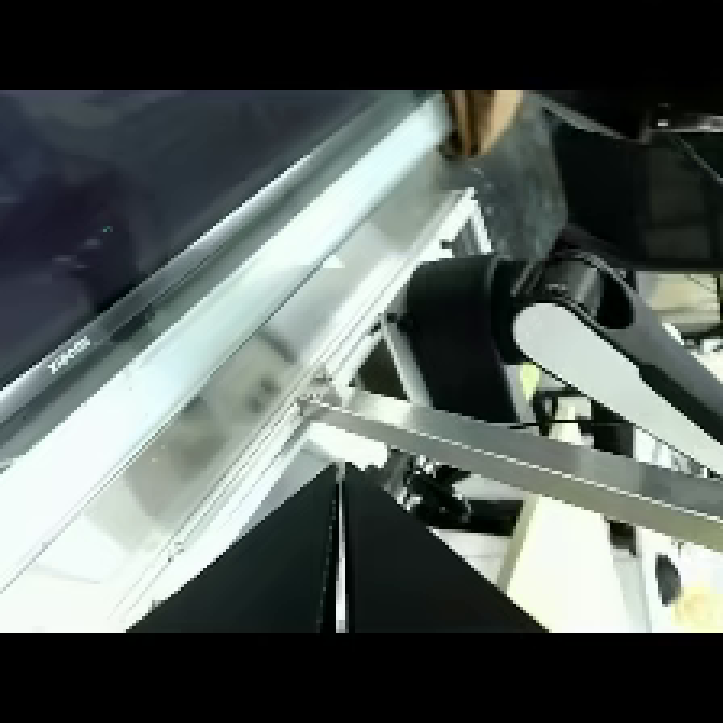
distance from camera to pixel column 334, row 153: 59.4 cm
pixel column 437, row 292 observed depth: 61.4 cm
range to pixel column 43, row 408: 36.0 cm
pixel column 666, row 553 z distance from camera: 156.4 cm
